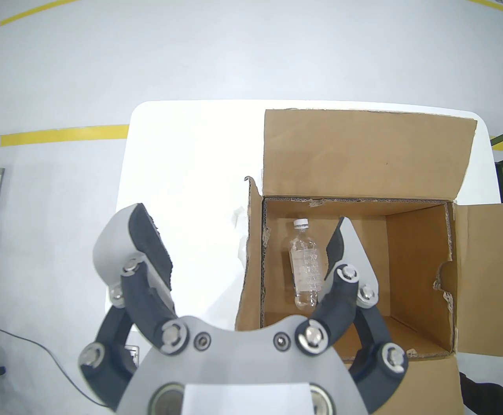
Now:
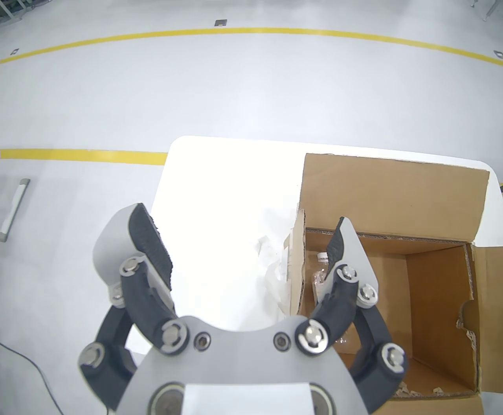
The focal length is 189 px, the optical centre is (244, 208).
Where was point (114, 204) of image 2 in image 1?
[93, 185]
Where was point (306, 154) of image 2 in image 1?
[266, 110]
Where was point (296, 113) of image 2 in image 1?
[278, 68]
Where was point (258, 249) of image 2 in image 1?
[235, 221]
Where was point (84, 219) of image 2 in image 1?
[66, 204]
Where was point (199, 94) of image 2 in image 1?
[170, 53]
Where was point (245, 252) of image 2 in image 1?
[221, 225]
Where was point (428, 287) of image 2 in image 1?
[407, 248]
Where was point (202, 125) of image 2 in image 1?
[176, 89]
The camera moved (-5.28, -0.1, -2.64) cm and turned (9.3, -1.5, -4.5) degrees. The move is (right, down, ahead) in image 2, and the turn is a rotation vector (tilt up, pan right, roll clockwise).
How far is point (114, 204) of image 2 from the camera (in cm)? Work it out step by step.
Match in image 1: (93, 185)
Lens distortion: too large to triangulate
Depth ≈ 118.8 cm
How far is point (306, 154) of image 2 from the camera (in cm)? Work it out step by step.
Match in image 1: (266, 110)
Lens distortion: small
With the camera's turn undone = (266, 110) rotated by (-9.3, 1.5, 4.5) degrees = (275, 148)
Parallax in x = 275 − 306 = -31 px
Pixels from centre = 275 − 244 = 31 px
Depth = (focal length × move right − pixels from centre × move ahead) ÷ parallax = (189 × (-5.28) − 31 × (-2.64)) ÷ (-31) = (-997.92 − (-81.84)) ÷ (-31) = -916.08 ÷ (-31) = 29.6 cm
